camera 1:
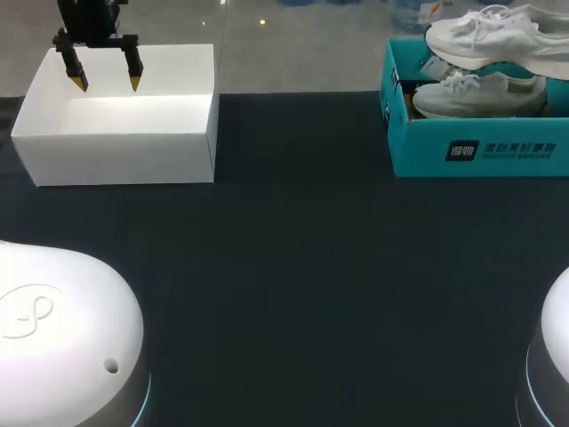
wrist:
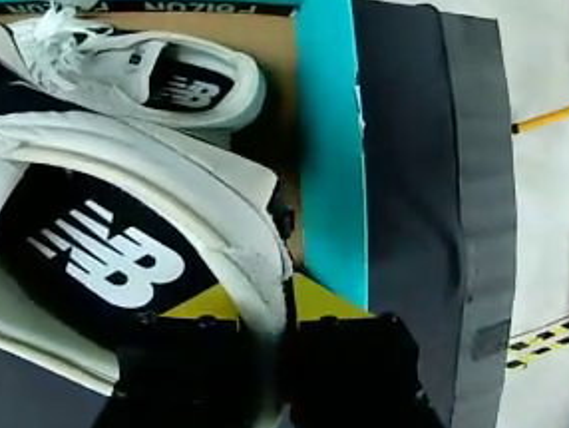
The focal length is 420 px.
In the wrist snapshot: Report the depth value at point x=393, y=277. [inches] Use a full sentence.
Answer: From the lens, point x=393, y=277 is about 18.5 in away.
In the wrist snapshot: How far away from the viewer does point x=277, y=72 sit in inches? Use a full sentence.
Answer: The depth of point x=277, y=72 is 16.3 in.
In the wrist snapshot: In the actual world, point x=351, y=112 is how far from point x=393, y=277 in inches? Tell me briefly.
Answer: Straight-line distance, point x=351, y=112 to point x=393, y=277: 9.6 in.
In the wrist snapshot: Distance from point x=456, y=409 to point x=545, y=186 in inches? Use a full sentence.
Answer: The distance separating point x=545, y=186 and point x=456, y=409 is roughly 51.3 in.
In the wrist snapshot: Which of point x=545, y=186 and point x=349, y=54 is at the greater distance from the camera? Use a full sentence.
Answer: For point x=545, y=186 versus point x=349, y=54, the deeper object is point x=545, y=186.
